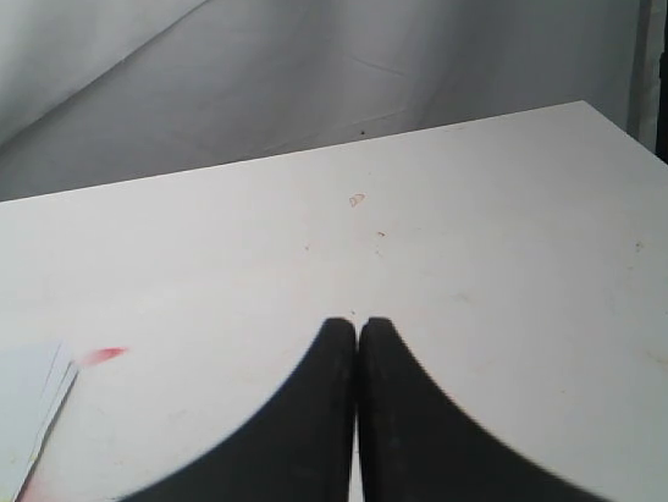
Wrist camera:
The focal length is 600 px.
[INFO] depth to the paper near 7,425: 0.384 metres
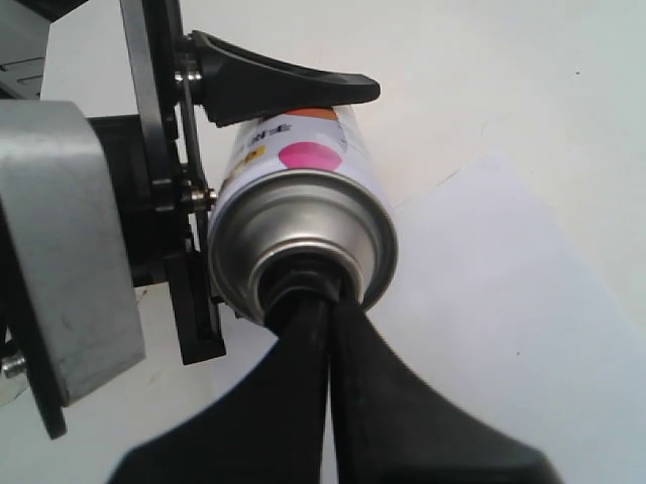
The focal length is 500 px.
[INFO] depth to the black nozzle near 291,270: 0.129 metres
